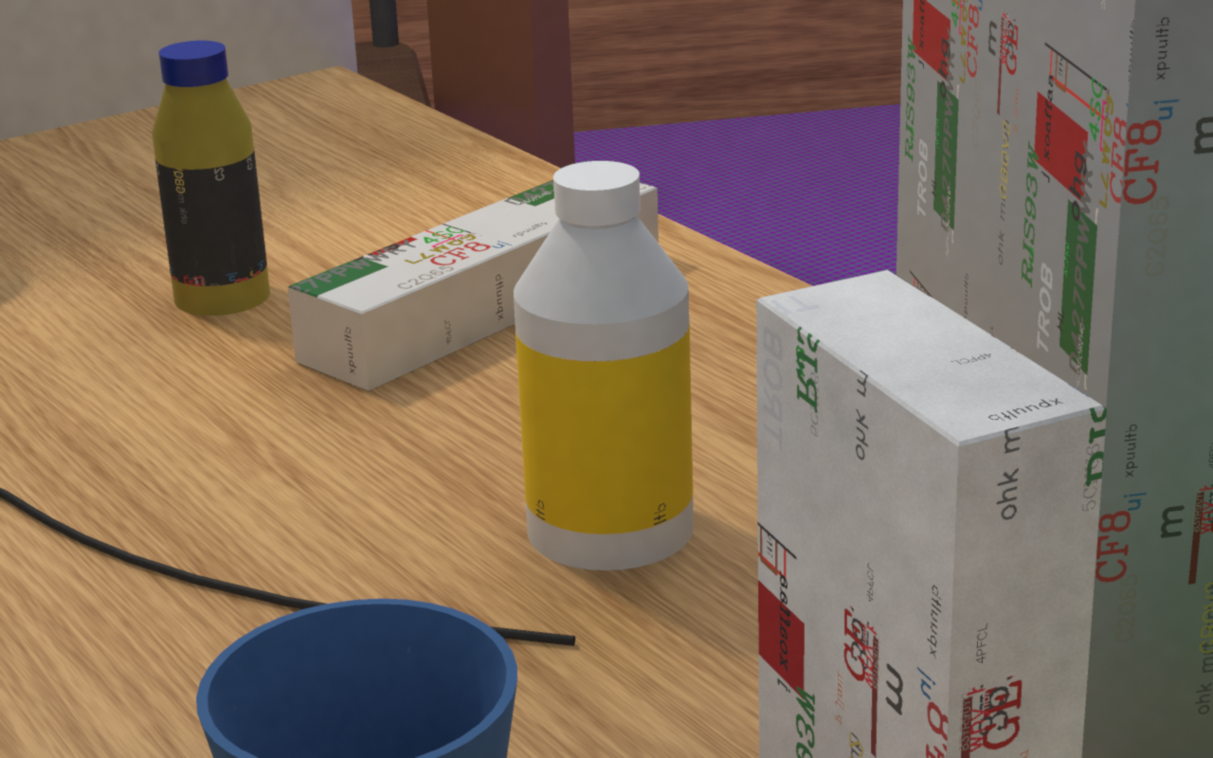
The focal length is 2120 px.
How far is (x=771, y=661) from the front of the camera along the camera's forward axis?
0.576 meters

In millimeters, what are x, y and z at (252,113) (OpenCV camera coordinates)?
(-213, -160, 1274)

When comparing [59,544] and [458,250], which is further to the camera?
[458,250]

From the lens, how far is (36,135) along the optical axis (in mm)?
1251

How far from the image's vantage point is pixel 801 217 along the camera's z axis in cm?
303.2

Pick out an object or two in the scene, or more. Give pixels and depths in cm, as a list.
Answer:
- bottle (604, 381): 73.7 cm

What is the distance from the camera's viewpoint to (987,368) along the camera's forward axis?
1.623ft

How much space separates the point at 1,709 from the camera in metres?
0.702

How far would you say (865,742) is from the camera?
53.3 centimetres

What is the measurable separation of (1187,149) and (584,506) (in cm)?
28.2

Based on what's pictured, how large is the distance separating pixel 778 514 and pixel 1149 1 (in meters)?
0.160

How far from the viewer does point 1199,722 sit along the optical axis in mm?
632

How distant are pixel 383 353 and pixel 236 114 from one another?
0.472 ft

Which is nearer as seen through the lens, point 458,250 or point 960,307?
point 960,307

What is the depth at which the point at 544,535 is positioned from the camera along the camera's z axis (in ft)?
2.547

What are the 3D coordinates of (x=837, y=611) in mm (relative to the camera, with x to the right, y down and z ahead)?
(58, 58, 533)

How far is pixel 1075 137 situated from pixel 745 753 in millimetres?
219

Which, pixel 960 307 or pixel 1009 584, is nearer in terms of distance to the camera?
pixel 1009 584
